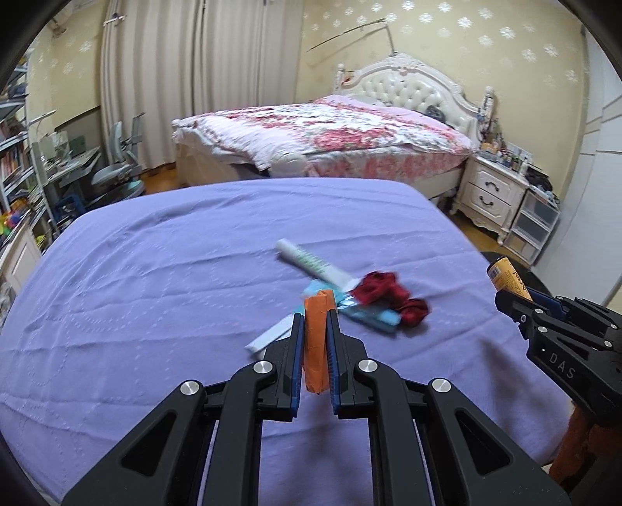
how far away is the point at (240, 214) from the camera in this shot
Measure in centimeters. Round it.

32cm

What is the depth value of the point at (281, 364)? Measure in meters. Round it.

0.08m

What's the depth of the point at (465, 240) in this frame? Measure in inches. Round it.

12in

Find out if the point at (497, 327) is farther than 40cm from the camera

nope

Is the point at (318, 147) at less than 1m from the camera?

yep

